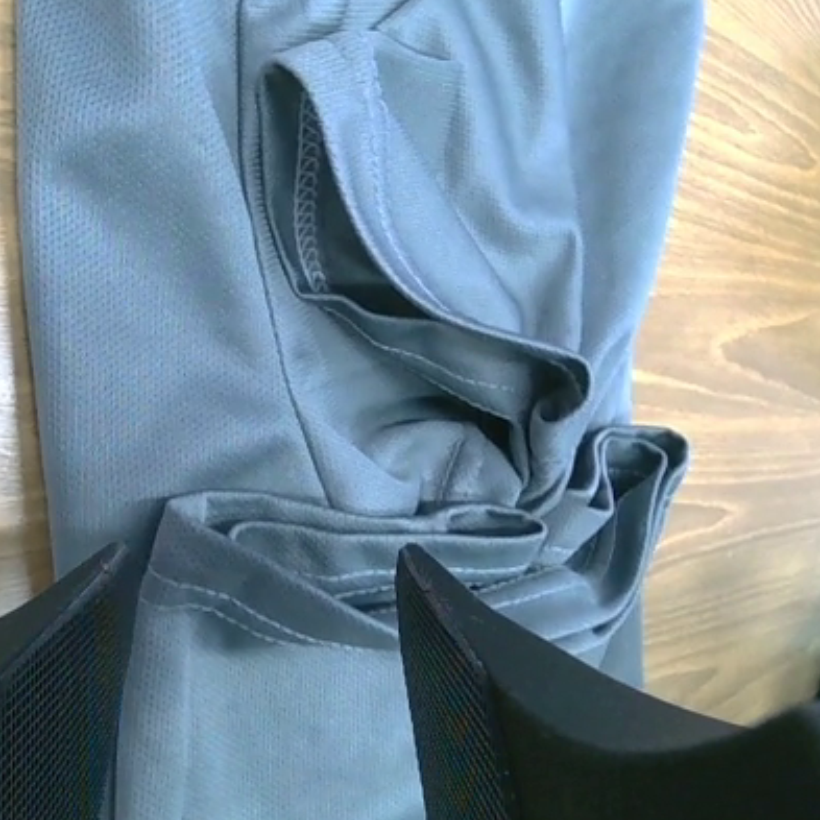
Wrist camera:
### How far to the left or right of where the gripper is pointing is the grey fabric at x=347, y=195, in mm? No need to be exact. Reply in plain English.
Just about 18 millimetres to the right.

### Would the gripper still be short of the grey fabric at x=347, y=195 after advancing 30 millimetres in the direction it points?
yes

